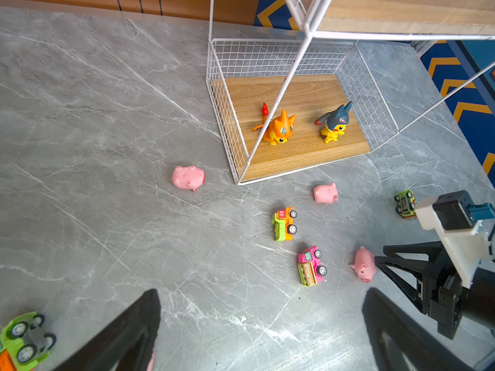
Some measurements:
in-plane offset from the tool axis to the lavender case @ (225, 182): Not in this picture.
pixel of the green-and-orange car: (22, 340)
